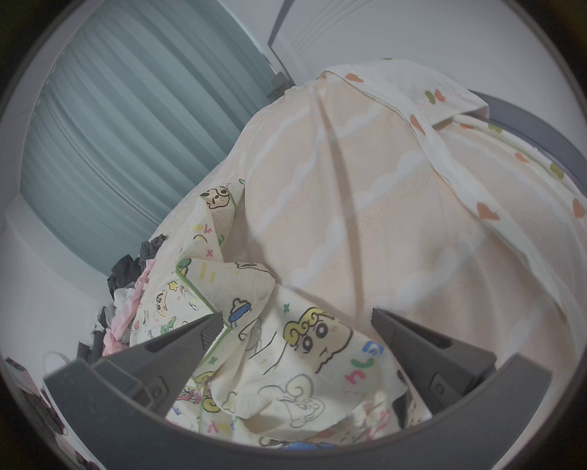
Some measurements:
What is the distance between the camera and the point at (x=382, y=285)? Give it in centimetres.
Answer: Depth: 8.8 centimetres.
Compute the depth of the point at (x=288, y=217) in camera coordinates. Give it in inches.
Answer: Depth: 5.9 inches.
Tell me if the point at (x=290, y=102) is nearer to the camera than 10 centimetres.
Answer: no
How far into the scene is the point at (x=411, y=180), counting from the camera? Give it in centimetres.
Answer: 10.1 centimetres or so.
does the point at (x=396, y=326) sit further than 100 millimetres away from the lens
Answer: no
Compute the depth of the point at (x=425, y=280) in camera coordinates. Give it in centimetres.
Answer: Its depth is about 7.6 centimetres.
